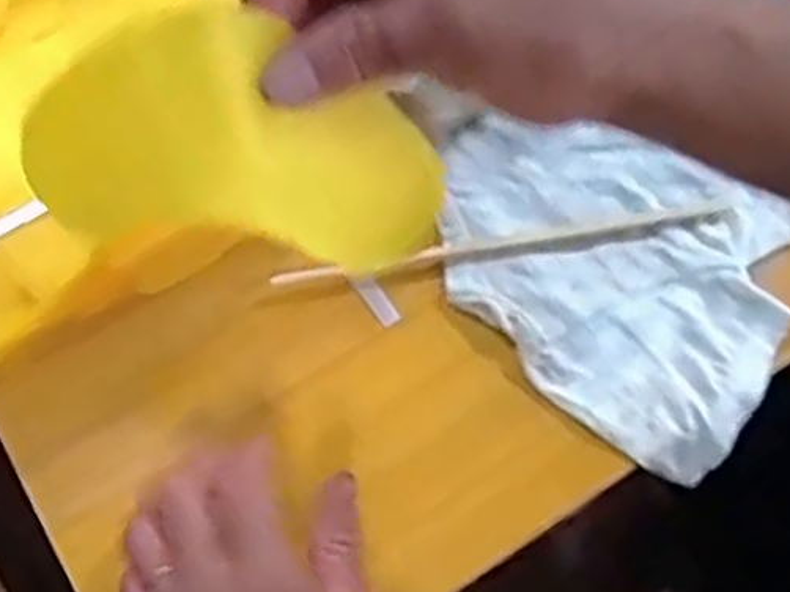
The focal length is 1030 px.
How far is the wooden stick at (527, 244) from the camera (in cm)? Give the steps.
Edge pixels: (268, 283), (730, 208)
True size ~ 22.9 cm
Size in pixels = sqrt((730 - 268)**2 + (283 - 208)**2) = 468 px
Depth = focal length * true size / size in pixels = 1030 * 22.9 / 468 = 50.4 cm
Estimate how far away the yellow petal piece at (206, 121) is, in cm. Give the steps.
Edge pixels: (25, 118), (444, 171)
True size ~ 11.6 cm
Size in pixels = sqrt((444 - 25)**2 + (171 - 118)**2) = 422 px
Depth = focal length * true size / size in pixels = 1030 * 11.6 / 422 = 28.3 cm
